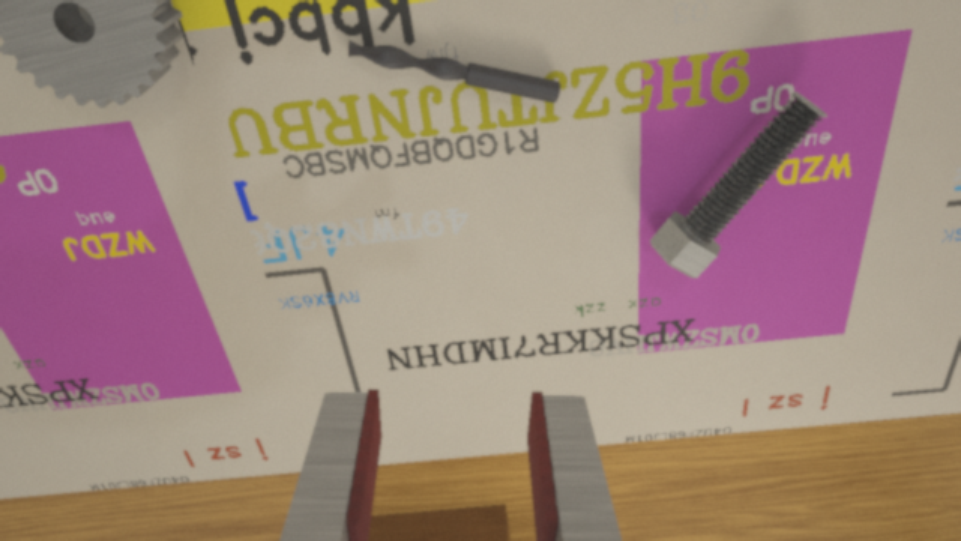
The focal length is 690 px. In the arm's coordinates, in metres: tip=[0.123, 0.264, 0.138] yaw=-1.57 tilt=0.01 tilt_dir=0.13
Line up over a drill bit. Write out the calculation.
Drill bit: at (461, 72)
Spot straight below the gripper: (462, 75)
Error right in the image ≈ -0.001 m
Error up in the image ≈ 0.001 m
Image right, in the arm's axes = (cos(yaw), sin(yaw)) = (cos(-1.57), sin(-1.57)) = (0.001, -1.000)
Image up, in the arm's axes = (-sin(yaw), cos(yaw)) = (1.000, 0.001)
Move = error right × image right + error up × image up = -0.001 × (0.001, -1.000) + 0.001 × (1.000, 0.001) = (0.001, 0.001) m
Target = tip + move = (0.123, 0.264) + (0.001, 0.001) = (0.124, 0.265) m
Length of the move = √(0.001² + 0.001²) = 0.001 m
Lined up to begin with (within 0.02 m)? 0.001 < 0.02, so yes
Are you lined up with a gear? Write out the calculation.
Gear: at (86, 56)
Spot straight below the gripper: (462, 75)
Error right in the image ≈ -0.133 m
Error up in the image ≈ 0.006 m
Image right, in the arm's axes = (cos(yaw), sin(yaw)) = (cos(-1.57), sin(-1.57)) = (0.001, -1.000)
Image up, in the arm's axes = (-sin(yaw), cos(yaw)) = (1.000, 0.001)
Move = error right × image right + error up × image up = -0.133 × (0.001, -1.000) + 0.006 × (1.000, 0.001) = (0.006, 0.133) m
Target = tip + move = (0.123, 0.264) + (0.006, 0.133) = (0.129, 0.397) m
Length of the move = √(0.006² + 0.133²) = 0.133 m
Lined up (within 0.02 m)? 0.133 ≥ 0.02, so no
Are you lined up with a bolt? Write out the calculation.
Bolt: at (733, 190)
Spot straight below the gripper: (462, 75)
Error right in the image ≈ 0.109 m
Error up in the image ≈ -0.039 m
Image right, in the arm's axes = (cos(yaw), sin(yaw)) = (cos(-1.57), sin(-1.57)) = (0.001, -1.000)
Image up, in the arm's axes = (-sin(yaw), cos(yaw)) = (1.000, 0.001)
Move = error right × image right + error up × image up = 0.109 × (0.001, -1.000) + (-0.039) × (1.000, 0.001) = (-0.039, -0.109) m
Target = tip + move = (0.123, 0.264) + (-0.039, -0.109) = (0.084, 0.155) m
Length of the move = √((-0.039)² + (-0.109)²) = 0.116 m
Lined up (within 0.02 m)? 0.116 ≥ 0.02, so no
